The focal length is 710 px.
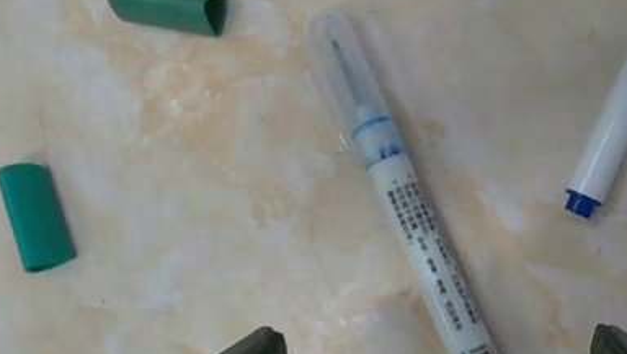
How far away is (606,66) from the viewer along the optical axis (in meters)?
0.17

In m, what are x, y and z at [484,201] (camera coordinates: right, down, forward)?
(0.045, 0.006, 0.182)

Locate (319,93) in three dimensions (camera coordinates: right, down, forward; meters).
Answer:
(0.002, -0.022, 0.200)

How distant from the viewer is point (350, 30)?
7.60 inches

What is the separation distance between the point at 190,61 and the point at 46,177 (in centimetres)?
5.5

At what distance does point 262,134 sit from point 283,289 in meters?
0.04

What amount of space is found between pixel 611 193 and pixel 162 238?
0.414 ft

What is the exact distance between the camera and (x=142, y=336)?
0.21 m

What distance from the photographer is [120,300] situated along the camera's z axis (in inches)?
8.53

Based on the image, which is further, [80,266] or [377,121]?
[80,266]

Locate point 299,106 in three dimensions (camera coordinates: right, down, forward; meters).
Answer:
(-0.003, -0.019, 0.202)

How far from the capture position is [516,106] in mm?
181

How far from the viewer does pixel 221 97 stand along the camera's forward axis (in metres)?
0.21

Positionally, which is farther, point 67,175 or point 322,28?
point 67,175

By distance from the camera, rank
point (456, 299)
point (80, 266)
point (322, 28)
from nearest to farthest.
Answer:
point (456, 299)
point (322, 28)
point (80, 266)

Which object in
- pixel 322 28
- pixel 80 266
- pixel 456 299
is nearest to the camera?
pixel 456 299

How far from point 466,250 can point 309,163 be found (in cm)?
5.0

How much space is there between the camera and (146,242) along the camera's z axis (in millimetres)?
215

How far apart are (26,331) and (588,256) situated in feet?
0.54

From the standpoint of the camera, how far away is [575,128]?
0.574 feet

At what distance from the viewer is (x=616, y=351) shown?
0.12 m

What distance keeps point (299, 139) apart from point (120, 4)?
62 mm

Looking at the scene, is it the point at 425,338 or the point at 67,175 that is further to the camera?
the point at 67,175
